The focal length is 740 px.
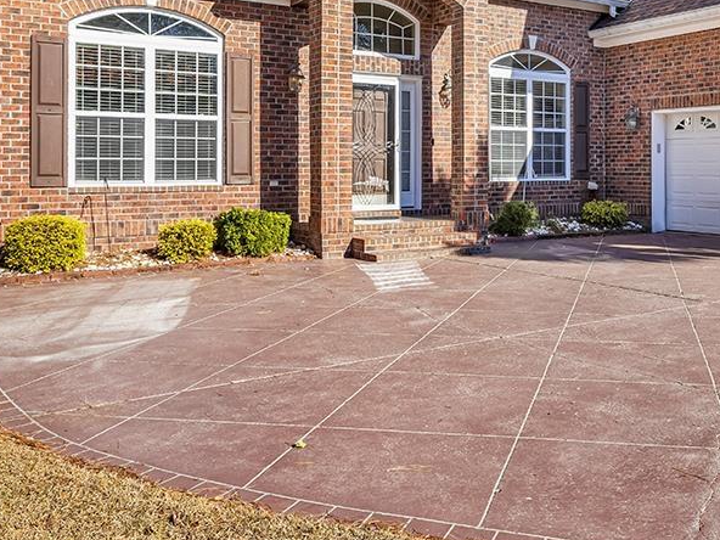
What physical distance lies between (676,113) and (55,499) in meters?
12.3

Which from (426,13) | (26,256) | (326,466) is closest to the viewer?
(326,466)

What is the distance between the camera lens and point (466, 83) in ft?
38.7

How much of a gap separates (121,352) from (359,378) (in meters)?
2.15

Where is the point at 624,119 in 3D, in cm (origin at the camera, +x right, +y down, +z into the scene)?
(525, -296, 1381)

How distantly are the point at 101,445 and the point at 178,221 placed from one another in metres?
7.19

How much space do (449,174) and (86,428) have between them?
908 cm

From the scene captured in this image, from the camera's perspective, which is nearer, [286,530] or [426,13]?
[286,530]

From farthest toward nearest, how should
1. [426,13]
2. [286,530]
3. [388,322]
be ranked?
[426,13] → [388,322] → [286,530]

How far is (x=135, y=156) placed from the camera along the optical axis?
11.5 meters

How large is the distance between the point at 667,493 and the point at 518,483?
683 millimetres

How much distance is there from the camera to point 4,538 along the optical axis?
3.44 m

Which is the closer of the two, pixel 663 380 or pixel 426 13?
pixel 663 380

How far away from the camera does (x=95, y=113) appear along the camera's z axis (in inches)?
440

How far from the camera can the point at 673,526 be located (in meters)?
3.07

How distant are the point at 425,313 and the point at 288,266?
376cm

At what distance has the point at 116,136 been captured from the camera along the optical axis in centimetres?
1134

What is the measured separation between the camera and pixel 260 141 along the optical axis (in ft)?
39.9

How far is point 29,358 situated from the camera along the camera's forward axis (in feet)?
21.3

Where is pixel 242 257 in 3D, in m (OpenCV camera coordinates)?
(-1.58, -0.25, 11.29)

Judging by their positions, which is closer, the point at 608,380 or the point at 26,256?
the point at 608,380

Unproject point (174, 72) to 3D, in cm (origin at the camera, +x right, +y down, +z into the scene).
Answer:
(-267, -301, 1153)

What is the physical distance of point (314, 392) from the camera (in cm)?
515
